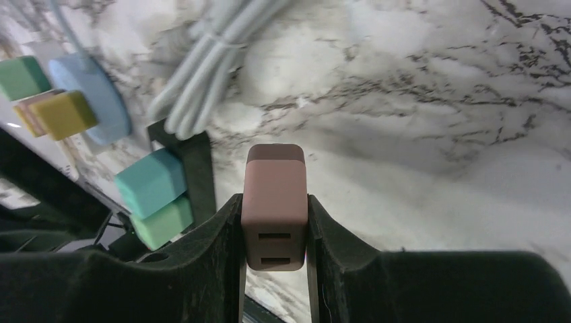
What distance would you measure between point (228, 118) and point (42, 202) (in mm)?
177

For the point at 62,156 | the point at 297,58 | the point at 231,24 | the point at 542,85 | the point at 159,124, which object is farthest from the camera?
the point at 62,156

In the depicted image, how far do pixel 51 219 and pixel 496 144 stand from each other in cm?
33.5

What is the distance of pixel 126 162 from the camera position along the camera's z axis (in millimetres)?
445

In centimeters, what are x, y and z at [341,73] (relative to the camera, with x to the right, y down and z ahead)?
(2.7, -4.4, 14.5)

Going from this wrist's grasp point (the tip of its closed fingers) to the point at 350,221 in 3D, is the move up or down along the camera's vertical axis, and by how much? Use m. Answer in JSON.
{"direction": "down", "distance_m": 0.021}

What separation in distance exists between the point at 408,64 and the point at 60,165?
2.627ft

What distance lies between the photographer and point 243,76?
0.619 ft

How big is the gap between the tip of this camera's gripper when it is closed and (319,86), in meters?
0.06

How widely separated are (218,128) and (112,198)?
542mm

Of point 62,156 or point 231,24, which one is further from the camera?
point 62,156

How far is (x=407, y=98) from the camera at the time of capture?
13.1cm

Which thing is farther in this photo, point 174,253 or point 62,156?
point 62,156

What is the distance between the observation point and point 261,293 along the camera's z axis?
1.229 ft

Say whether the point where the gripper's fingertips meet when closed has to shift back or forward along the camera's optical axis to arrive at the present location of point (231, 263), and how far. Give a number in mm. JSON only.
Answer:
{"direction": "back", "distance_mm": 41}

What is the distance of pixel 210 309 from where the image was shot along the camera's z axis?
0.264ft

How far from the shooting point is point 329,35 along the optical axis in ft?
0.45

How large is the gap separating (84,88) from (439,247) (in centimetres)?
36.0

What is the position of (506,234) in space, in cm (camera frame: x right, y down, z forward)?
(10.3, 3.3, 13.5)

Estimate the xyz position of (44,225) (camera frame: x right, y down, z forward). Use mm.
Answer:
(-221, 56, 263)

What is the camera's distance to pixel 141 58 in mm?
255

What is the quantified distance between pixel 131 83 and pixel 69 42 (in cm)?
11.9

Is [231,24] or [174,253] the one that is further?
[231,24]

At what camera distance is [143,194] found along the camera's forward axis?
8.72 inches

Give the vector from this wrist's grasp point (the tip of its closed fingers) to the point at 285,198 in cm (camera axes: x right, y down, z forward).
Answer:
(0.5, -0.5, -3.3)

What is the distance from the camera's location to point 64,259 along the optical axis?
3.4 cm

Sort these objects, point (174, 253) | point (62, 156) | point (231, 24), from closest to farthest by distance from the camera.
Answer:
1. point (174, 253)
2. point (231, 24)
3. point (62, 156)
